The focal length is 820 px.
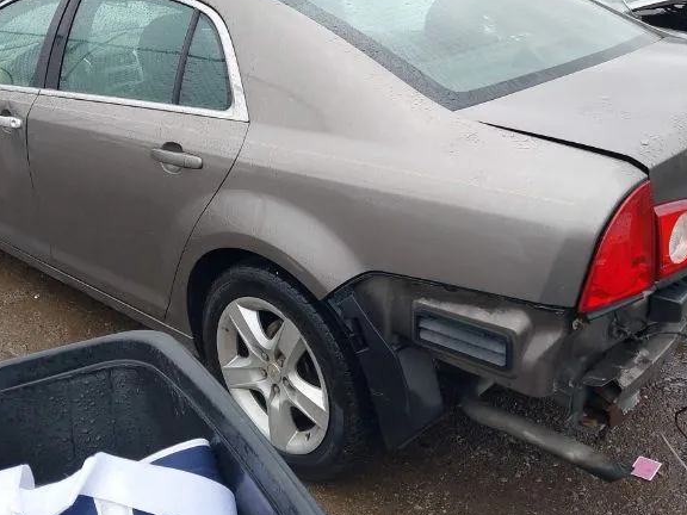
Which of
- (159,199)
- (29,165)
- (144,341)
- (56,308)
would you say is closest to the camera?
(144,341)

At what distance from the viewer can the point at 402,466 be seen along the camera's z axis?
2.82 m

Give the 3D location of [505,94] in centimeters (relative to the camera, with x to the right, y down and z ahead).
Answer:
(47, -47, 237)

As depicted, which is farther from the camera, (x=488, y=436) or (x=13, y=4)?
(x=13, y=4)

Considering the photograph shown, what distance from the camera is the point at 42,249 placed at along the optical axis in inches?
138

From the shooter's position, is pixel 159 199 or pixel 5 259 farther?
pixel 5 259

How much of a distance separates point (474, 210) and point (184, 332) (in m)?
1.37

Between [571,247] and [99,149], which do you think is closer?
[571,247]

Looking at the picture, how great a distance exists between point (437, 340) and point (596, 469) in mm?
541

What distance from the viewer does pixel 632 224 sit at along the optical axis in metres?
1.93

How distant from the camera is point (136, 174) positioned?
9.30ft

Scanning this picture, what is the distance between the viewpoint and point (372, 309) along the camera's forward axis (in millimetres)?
2225

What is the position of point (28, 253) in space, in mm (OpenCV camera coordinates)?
(-1427, -18, 3636)

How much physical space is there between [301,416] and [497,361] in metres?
0.93

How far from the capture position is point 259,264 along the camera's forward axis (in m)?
2.56

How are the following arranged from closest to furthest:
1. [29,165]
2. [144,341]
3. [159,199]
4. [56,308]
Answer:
1. [144,341]
2. [159,199]
3. [29,165]
4. [56,308]

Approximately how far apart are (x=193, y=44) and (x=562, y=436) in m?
1.70

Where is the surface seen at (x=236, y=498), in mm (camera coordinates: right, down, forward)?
(-186, 418, 1434)

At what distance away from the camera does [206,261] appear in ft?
8.98

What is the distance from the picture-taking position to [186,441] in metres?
1.51

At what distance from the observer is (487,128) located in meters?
2.16

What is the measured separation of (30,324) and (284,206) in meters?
2.02

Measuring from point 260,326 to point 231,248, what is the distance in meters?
0.27
